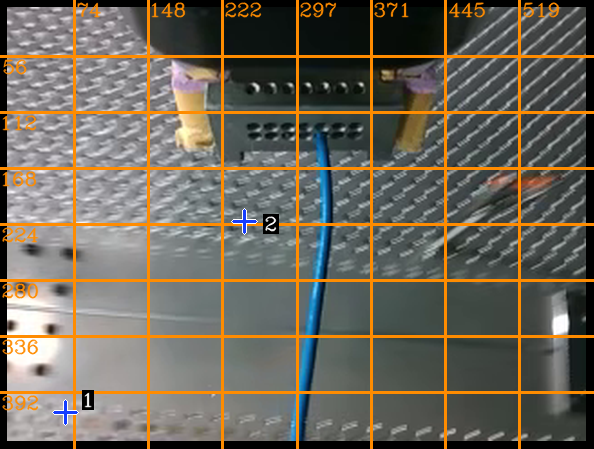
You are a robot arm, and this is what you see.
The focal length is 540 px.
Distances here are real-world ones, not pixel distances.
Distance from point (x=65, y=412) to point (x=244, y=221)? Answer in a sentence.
The vector from point (x=244, y=221) to point (x=65, y=412) has a length of 19.8 cm.
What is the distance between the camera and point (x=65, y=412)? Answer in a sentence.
Seen from the camera, point (x=65, y=412) lies at a depth of 41.5 cm.
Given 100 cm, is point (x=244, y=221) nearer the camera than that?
yes
